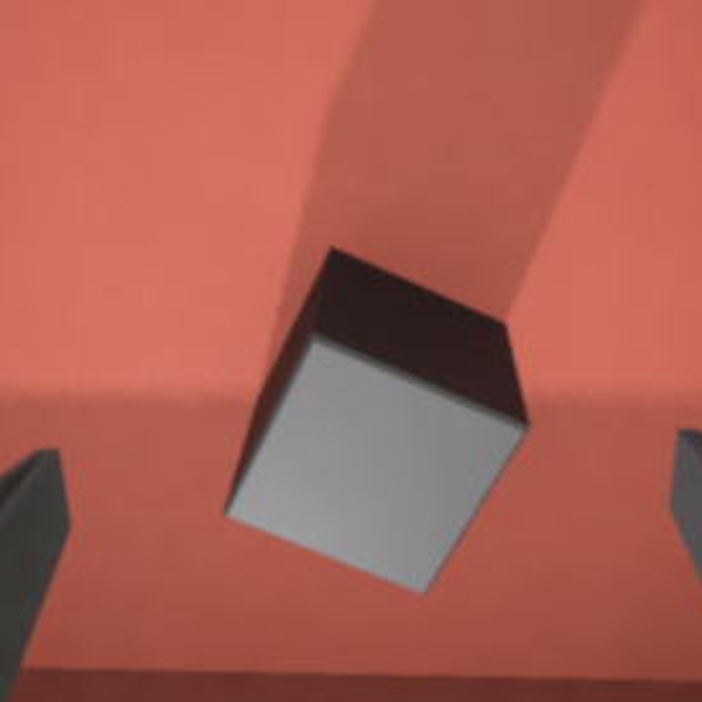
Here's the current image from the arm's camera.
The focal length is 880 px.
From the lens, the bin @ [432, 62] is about 17.6 centimetres away.
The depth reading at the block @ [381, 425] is 16.6 centimetres.
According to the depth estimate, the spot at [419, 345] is 17.3 centimetres from the camera.
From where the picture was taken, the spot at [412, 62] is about 17.6 centimetres away.
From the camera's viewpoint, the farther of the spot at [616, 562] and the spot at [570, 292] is the spot at [616, 562].
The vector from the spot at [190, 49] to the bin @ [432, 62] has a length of 5.1 centimetres.
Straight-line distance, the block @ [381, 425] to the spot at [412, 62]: 7.4 centimetres.
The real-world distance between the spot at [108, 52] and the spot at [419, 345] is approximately 8.9 centimetres.
